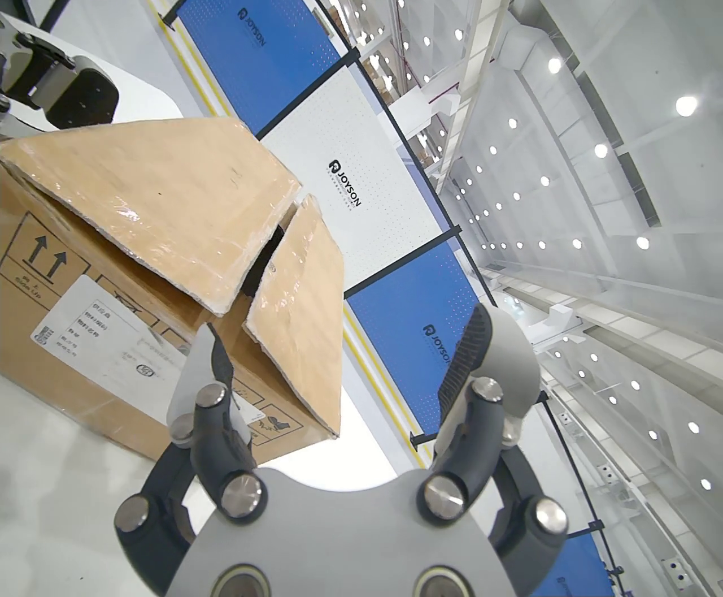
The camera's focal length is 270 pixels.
What's the additional depth of point [383, 128] compared with point [483, 452]? Answer: Approx. 198 cm.
What's the camera's distance to point [223, 65]? Answer: Approx. 207 cm.
is point [490, 351] more distant from the lens than point [260, 51] Answer: No.
Not the pixel distance, the real one: how far is point [483, 452] from point [260, 51]? Answer: Approx. 291 cm.
how far away is point [404, 256] from the camera in this shot Answer: Approx. 222 cm.
How much distance separates the camera from point [216, 50]? Answer: Approx. 205 cm.
